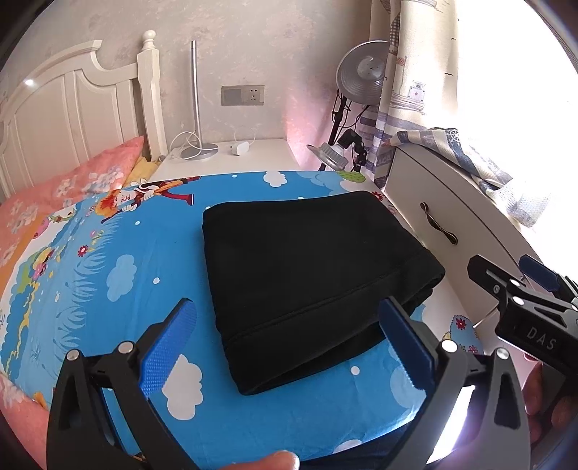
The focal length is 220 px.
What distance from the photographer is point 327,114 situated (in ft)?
2.895

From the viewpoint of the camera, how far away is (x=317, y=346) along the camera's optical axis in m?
0.209

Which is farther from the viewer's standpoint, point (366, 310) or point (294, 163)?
point (294, 163)

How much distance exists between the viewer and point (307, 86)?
0.783 m

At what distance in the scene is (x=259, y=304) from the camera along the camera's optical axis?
0.250 m

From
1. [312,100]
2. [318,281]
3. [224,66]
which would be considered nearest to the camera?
[318,281]

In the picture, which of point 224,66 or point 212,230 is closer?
point 212,230

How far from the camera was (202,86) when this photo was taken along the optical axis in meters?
0.704

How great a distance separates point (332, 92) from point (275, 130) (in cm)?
31.2

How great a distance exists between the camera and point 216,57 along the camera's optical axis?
0.629 m

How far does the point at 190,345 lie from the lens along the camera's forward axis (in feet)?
0.816

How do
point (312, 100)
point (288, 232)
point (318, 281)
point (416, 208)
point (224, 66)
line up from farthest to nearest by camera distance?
1. point (312, 100)
2. point (224, 66)
3. point (416, 208)
4. point (288, 232)
5. point (318, 281)

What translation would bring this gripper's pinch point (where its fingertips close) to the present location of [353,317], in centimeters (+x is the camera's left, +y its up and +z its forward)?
(-7.2, -5.3, 10.0)

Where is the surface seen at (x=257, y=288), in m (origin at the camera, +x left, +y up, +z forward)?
(0.039, -0.062, 0.267)

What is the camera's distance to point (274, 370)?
0.642ft

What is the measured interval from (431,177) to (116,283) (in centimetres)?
63.8

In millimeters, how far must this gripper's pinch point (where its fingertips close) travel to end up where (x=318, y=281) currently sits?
146

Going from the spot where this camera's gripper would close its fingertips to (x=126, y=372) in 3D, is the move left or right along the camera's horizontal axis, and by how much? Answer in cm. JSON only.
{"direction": "left", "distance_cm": 5.4}

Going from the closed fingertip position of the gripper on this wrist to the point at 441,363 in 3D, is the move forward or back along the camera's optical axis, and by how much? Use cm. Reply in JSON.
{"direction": "back", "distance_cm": 7.4}

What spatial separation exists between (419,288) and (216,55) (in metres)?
0.978

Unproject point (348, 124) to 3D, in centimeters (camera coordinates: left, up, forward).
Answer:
(-24.2, 46.6, 80.8)

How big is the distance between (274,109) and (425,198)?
2.350 feet

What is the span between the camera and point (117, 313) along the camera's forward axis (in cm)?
26.0

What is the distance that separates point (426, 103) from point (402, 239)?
490 millimetres

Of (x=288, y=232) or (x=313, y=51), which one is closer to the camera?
(x=288, y=232)

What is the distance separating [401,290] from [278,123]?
34.04 inches

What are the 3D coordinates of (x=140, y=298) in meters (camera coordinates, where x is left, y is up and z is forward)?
(0.235, -0.095, 0.288)
